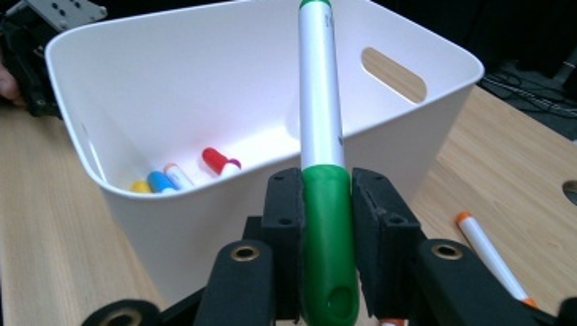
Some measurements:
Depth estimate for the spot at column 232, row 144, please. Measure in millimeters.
367 mm, roughly.
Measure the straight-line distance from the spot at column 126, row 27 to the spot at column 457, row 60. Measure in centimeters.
They're about 24 cm apart.
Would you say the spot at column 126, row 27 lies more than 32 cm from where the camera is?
no
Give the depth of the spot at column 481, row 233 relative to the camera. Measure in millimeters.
That's 299 mm.
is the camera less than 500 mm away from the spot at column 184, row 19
yes
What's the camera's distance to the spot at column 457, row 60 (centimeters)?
Around 26 cm.
